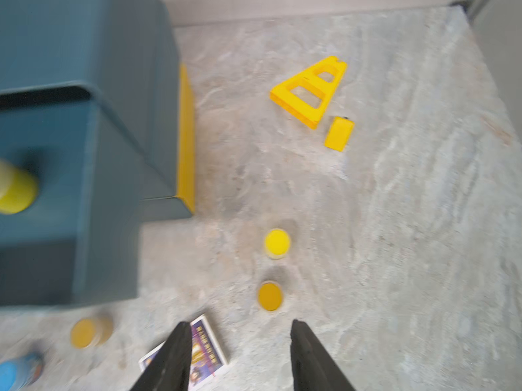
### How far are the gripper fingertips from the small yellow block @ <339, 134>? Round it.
0.32 metres

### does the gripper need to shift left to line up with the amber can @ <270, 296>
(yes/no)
no

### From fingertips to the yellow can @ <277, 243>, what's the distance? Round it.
0.20 metres

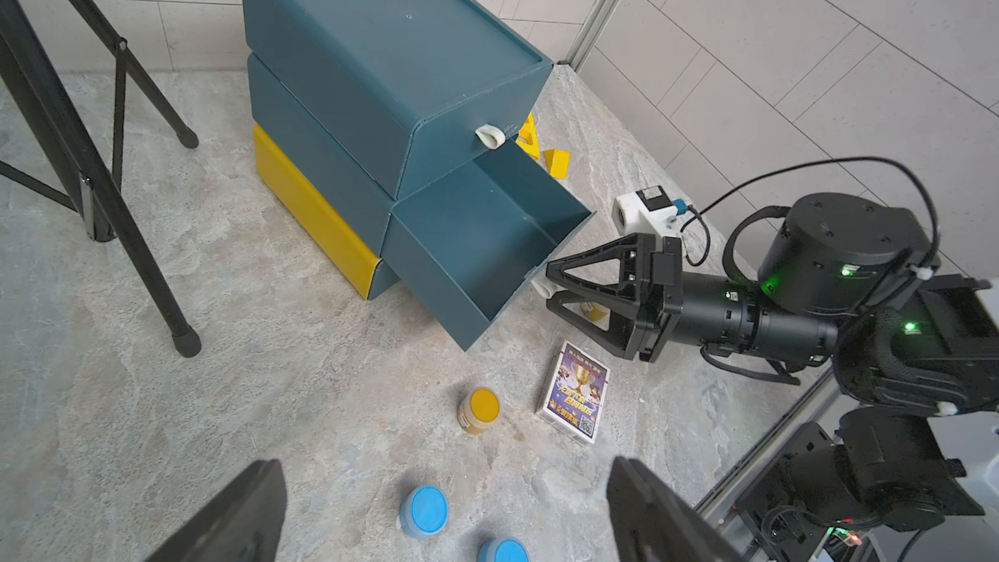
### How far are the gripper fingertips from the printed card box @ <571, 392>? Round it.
0.36 metres

